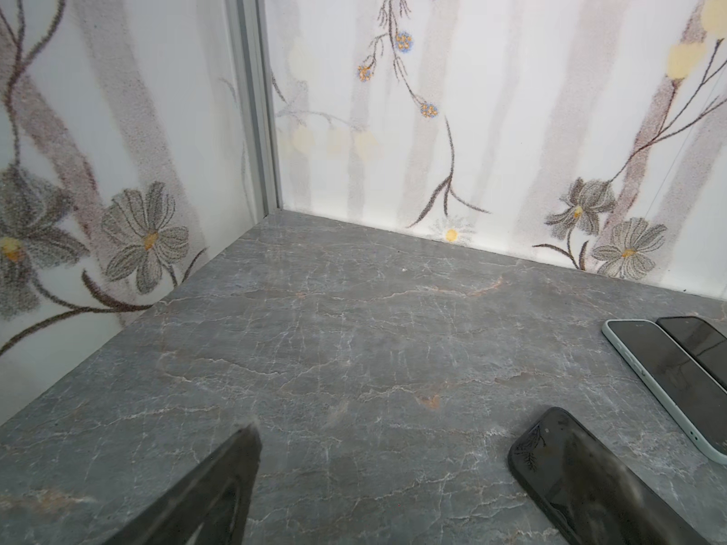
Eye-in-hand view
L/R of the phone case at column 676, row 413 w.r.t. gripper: right
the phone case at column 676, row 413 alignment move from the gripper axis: right 245 millimetres, then down 146 millimetres
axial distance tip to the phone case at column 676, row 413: 128 millimetres
